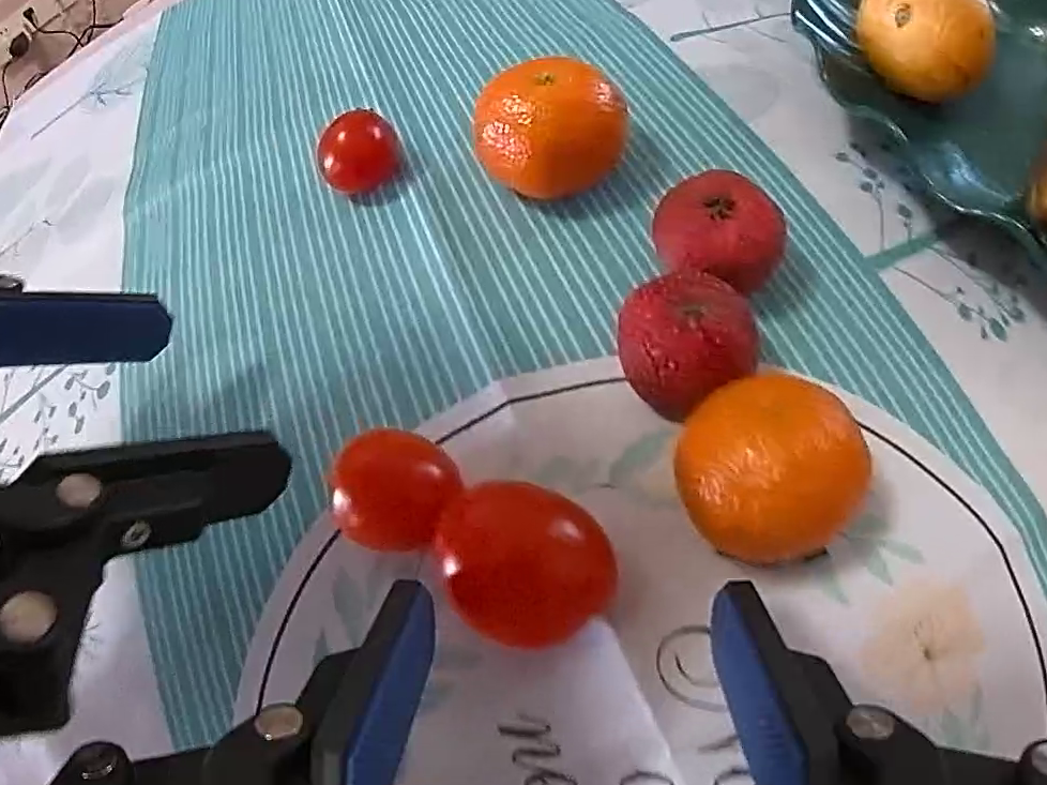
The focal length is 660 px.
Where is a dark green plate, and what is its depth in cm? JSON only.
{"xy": [977, 138], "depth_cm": 18.6}
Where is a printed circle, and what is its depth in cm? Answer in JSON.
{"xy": [943, 651], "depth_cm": 12.8}
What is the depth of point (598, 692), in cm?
13.3
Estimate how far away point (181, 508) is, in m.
0.095
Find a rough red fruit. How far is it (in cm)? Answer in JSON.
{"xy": [687, 341], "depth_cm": 13.9}
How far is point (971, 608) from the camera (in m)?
0.131
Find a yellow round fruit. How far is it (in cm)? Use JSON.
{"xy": [925, 13], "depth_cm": 16.1}
